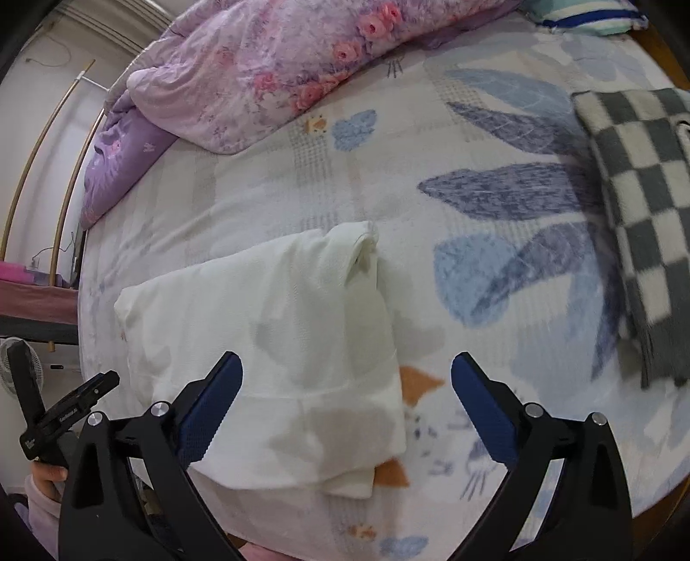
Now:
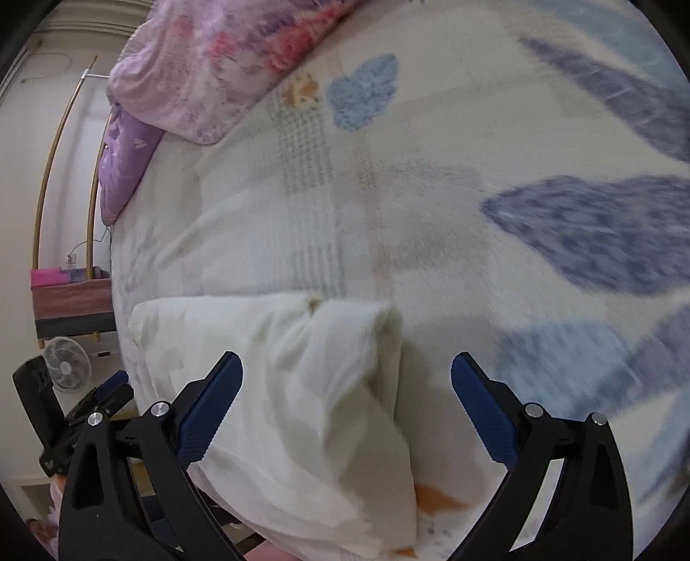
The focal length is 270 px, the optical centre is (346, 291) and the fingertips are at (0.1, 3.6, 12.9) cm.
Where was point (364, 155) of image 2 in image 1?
[353, 163]
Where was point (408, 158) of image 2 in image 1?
[378, 165]
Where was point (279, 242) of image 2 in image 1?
[290, 215]
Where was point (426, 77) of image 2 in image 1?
[391, 124]
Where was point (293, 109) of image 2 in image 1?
[307, 136]
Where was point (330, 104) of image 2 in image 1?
[333, 135]
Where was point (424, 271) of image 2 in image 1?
[388, 220]
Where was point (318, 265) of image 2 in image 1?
[320, 225]
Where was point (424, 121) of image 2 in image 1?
[389, 147]
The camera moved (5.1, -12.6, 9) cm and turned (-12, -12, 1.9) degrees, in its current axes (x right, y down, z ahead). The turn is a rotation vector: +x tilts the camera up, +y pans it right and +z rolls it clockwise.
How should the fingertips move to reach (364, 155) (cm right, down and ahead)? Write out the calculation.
Match in image 1: (353, 163)
Lens distortion: too large to triangulate
Depth ≈ 17.8 cm
Right of the camera ≈ 1.3 cm
Down from the camera ≈ -9.9 cm
Offset = (right, down, depth) - fingertips = (1.3, -9.9, 17.8) - (0.1, 3.6, 12.9) = (1.2, -13.5, 4.9) cm
Would the fingertips close on that exact spot? no
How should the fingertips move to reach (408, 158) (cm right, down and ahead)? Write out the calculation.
Match in image 1: (378, 165)
Lens distortion: too large to triangulate
Depth ≈ 15.9 cm
Right of the camera ≈ 4.1 cm
Down from the camera ≈ -8.8 cm
Offset = (right, down, depth) - fingertips = (4.1, -8.8, 15.9) - (0.1, 3.6, 12.9) = (4.0, -12.4, 3.0) cm
Would the fingertips close on that exact spot? no
